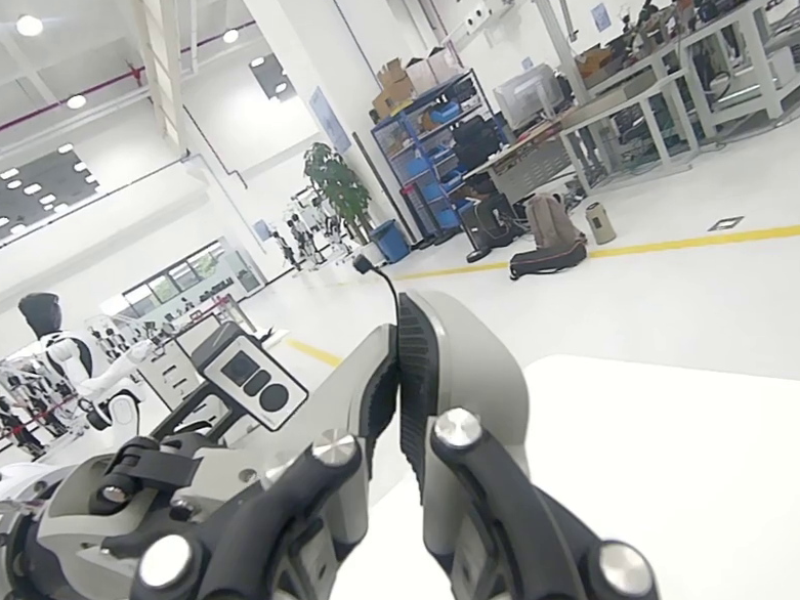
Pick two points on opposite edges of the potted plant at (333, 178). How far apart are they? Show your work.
Actual size ≈ 125.9 cm
Edge pixels: (310, 148), (371, 227)
Apparent size = √((371 − 310)² + (227 − 148)²) = 100 px
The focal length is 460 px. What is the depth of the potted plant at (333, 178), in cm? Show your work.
Distance = focal length × actual size ÷ apparent size = 460 × 125.9 ÷ 100 = 579.1 cm
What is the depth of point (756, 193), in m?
2.489
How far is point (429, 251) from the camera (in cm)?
544.1
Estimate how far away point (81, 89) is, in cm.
700.8
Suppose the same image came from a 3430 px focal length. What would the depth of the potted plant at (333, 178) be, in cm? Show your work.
Distance = focal length × actual size ÷ apparent size = 3430 × 125.9 ÷ 100 = 4318.4 cm
